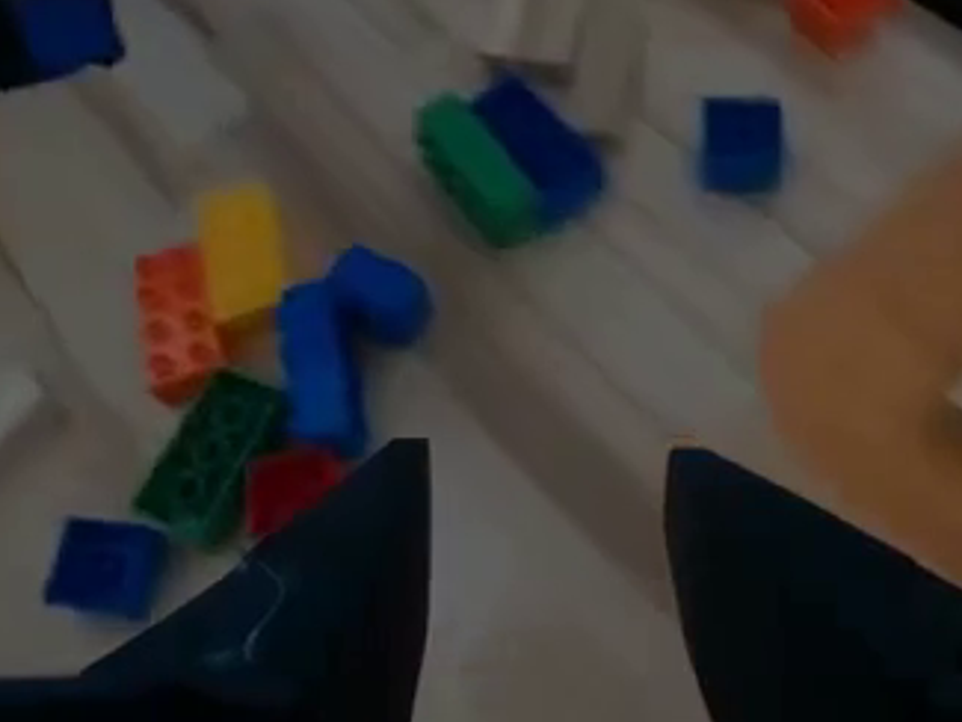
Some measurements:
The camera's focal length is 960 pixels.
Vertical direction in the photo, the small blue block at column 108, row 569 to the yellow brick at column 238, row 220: up.
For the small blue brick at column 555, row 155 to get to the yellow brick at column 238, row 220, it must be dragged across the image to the left.
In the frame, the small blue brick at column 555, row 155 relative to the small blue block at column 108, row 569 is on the right.
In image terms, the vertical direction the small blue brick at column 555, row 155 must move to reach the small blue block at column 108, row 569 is down.
